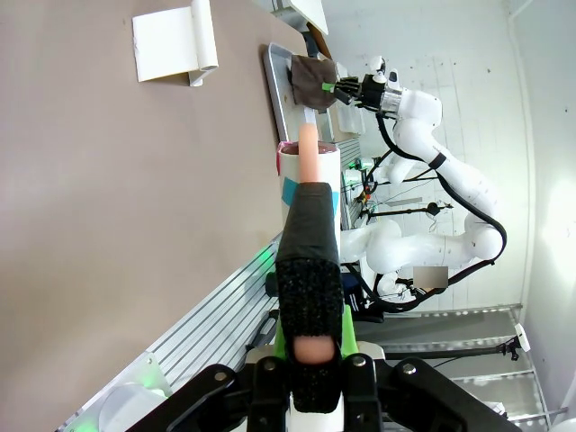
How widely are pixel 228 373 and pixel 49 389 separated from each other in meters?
0.285

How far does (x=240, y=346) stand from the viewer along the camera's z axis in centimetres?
81.9

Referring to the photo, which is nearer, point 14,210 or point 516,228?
point 14,210

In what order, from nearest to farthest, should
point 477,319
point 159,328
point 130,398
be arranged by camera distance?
point 159,328, point 130,398, point 477,319

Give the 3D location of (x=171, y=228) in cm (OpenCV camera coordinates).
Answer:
(-17.4, -0.8, 43.7)

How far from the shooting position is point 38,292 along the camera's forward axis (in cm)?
24.3

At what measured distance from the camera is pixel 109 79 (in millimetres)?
326

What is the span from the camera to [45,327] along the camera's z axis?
9.65 inches

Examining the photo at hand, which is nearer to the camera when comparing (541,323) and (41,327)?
(41,327)

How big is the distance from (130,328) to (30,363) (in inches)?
5.60

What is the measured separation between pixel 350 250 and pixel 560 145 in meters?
2.829

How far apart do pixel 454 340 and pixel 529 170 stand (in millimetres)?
2194

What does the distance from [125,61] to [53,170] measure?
18.4 centimetres

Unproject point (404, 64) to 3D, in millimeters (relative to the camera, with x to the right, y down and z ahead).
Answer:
(1239, -1915, 3198)

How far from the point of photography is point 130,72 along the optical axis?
357 mm

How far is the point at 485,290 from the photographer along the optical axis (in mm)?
3641

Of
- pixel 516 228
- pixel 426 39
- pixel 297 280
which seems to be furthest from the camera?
pixel 516 228

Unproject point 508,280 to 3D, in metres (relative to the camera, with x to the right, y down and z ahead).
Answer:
(2.705, 0.587, 3.476)

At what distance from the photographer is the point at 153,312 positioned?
0.391 m

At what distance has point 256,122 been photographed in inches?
26.92

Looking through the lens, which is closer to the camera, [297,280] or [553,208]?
[297,280]

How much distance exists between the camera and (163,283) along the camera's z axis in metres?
0.414

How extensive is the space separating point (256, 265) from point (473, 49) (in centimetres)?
360.7
